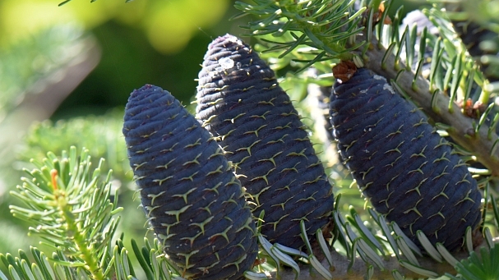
depth reading for the spot at (152,147): 206 millimeters
the spot at (333,222) → the conifer branch at pixel (469,135) length: 46 millimeters
distance from camera to the conifer branch at pixel (469,135): 237 millimeters
